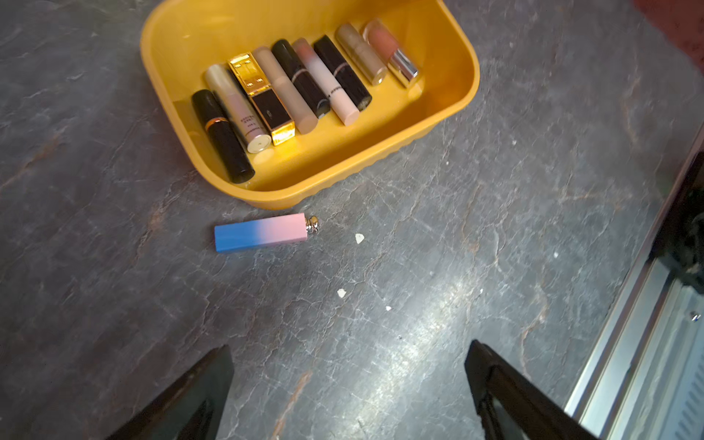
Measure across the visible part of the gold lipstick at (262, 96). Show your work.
True span ≈ 8.3 cm
Edges: (239, 55), (287, 139)
Apparent span = sqrt((287 - 239)^2 + (139 - 55)^2) = 97 px
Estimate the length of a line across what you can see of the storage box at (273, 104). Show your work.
True span ≈ 22.2 cm
Edges: (162, 104), (466, 104)
Apparent span = 466 - 162 = 304 px
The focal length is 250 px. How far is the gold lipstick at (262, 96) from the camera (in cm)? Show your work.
Distance from the camera = focal length * true span / apparent span = 250 * 8.3 / 97 = 21.4 cm
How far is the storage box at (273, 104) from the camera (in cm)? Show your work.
Distance from the camera = focal length * true span / apparent span = 250 * 22.2 / 304 = 18.3 cm
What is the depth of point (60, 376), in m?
0.169
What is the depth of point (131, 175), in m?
0.207
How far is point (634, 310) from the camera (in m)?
0.270
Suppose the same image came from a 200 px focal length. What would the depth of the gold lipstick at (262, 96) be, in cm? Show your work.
Distance from the camera = focal length * true span / apparent span = 200 * 8.3 / 97 = 17.1 cm
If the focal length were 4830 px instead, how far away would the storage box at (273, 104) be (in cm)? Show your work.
Distance from the camera = focal length * true span / apparent span = 4830 * 22.2 / 304 = 352.7 cm
